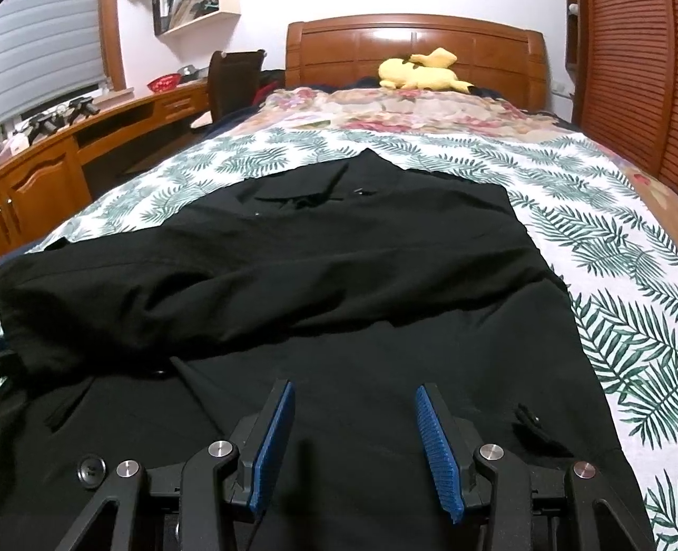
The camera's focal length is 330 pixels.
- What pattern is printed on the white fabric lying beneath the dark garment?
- The white fabric is printed with a pattern of green, fern-like or palm-like leaves.
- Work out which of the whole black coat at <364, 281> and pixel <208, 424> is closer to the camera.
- pixel <208, 424>
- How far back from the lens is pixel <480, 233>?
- 261 millimeters
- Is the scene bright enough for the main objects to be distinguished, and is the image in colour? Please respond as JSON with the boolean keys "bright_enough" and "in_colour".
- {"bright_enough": true, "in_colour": true}
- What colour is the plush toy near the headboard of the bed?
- The plush toy near the headboard is yellow.
